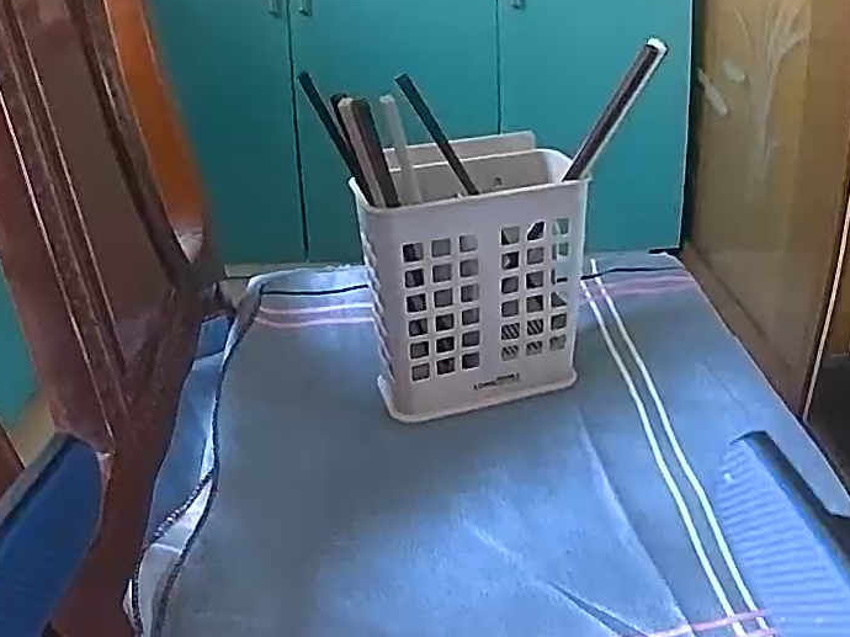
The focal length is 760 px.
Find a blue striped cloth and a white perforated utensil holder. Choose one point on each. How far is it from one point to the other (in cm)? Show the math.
Blue striped cloth: pixel (572, 610), depth: about 33.5 cm
White perforated utensil holder: pixel (469, 276), depth: about 46.9 cm
Offset in the image plane: about 16.4 cm
Depth offset = 46.9 - 33.5 = 13.4 cm
Straight-line distance = sqrt(offset in the image plane^2 + depth offset^2) = sqrt(16.4^2 + 13.4^2) = 21.2 cm
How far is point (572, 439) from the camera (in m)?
0.46
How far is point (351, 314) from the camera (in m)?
0.60
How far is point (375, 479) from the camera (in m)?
0.44
